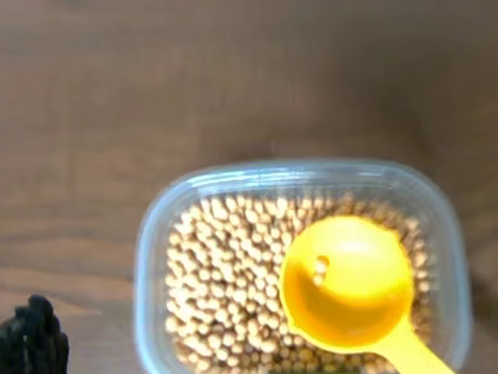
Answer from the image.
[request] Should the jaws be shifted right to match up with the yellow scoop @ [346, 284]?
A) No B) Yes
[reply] B)
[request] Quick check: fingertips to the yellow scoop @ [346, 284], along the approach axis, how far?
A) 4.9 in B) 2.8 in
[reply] A)
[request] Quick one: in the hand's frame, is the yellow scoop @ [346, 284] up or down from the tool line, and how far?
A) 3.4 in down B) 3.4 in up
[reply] A)
